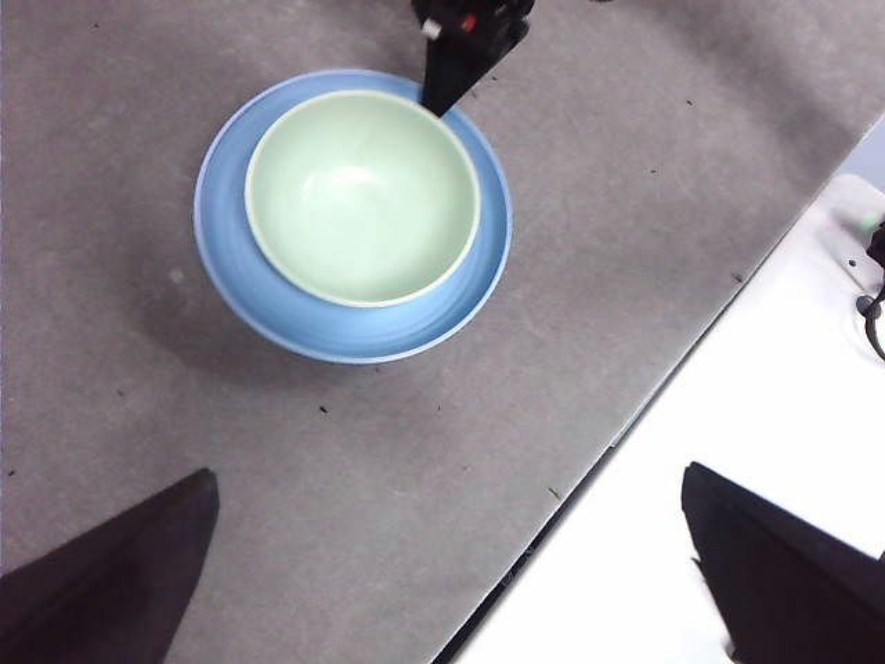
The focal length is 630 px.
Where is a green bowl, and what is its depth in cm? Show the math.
Pixel: (364, 186)
Opposite edges: (245, 198), (479, 198)
Size in the image = 479 - 245 = 234 px
Actual size ≈ 14.5 cm
Depth = focal length × actual size / size in the image = 630 × 14.5 / 234 = 39.0 cm
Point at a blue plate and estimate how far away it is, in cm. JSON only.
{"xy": [318, 328], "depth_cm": 38.5}
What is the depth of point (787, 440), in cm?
43.4
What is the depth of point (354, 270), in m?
0.416
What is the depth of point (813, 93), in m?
0.546
